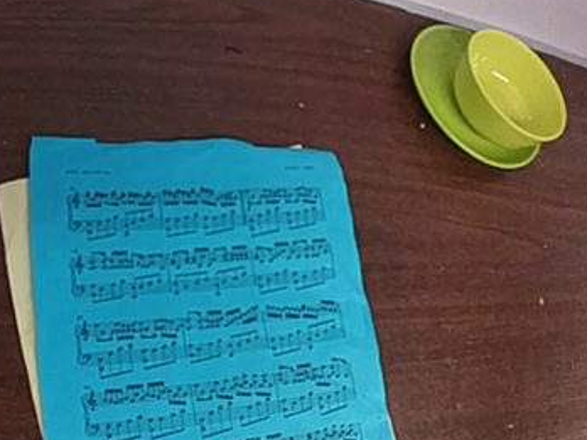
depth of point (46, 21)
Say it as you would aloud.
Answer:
three hundred sixty-seven millimetres
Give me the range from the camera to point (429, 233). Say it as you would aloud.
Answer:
four hundred twenty-six millimetres
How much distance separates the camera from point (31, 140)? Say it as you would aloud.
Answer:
three hundred twenty-nine millimetres
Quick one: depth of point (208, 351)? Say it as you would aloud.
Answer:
three hundred twenty-four millimetres
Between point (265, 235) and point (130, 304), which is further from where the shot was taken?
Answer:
point (265, 235)
